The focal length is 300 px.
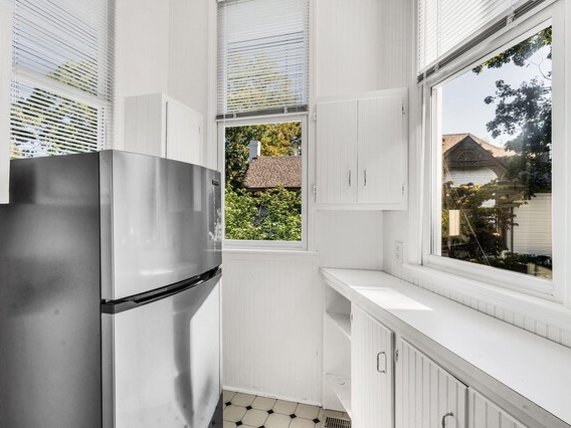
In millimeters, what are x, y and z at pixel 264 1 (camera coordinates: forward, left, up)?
(2280, 154, 1627)

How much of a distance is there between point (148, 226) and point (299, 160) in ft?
4.51

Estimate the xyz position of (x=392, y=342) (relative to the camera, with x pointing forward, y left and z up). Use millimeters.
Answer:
(1203, -440, -526)

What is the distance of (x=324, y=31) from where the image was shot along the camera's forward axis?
6.94 ft

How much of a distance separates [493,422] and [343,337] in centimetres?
140

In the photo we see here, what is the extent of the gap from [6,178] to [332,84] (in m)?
1.85

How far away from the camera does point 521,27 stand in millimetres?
1106

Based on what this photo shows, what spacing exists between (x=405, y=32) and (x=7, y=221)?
7.50 ft

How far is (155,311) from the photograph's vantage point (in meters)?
1.09

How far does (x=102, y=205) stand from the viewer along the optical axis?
0.97 m

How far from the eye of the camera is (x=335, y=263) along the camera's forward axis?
83.1 inches

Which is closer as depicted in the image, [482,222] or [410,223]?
[482,222]

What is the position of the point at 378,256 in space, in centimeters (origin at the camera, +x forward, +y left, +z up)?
(207, -66, -30)

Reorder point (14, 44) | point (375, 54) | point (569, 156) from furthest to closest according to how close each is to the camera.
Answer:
point (375, 54)
point (14, 44)
point (569, 156)

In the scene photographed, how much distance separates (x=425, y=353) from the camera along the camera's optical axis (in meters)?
0.99

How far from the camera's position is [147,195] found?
1075mm

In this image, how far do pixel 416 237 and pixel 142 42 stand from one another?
7.64 feet

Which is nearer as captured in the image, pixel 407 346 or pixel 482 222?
pixel 407 346

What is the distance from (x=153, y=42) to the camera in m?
2.30

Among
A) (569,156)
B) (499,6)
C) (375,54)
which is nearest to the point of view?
(569,156)

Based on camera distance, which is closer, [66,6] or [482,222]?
[482,222]

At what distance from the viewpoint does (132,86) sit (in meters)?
2.10

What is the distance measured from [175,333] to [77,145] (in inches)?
51.5
